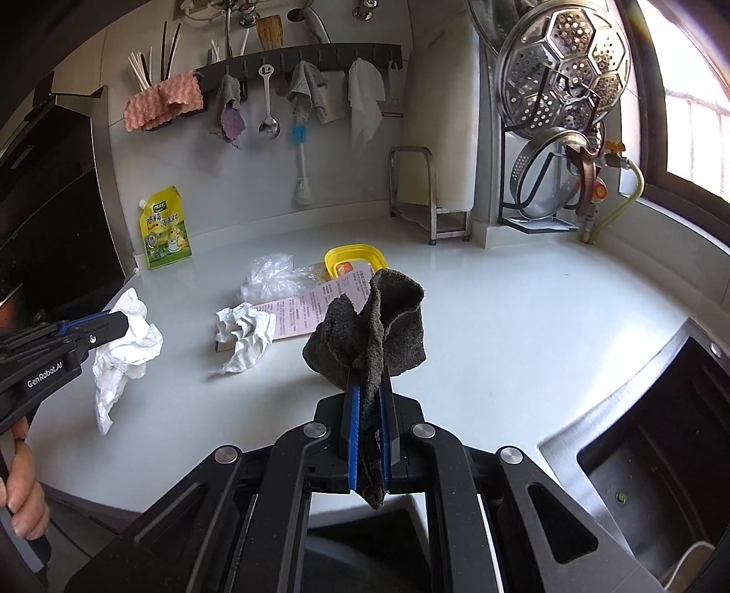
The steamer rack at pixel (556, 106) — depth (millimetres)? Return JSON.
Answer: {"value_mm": 274}
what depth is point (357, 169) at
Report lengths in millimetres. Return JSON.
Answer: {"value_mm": 580}
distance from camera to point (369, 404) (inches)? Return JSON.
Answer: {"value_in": 3.8}
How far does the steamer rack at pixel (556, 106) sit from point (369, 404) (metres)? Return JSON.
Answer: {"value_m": 0.498}
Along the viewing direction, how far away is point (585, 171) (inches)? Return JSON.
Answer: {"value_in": 10.9}
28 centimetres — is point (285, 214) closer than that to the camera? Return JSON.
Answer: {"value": false}
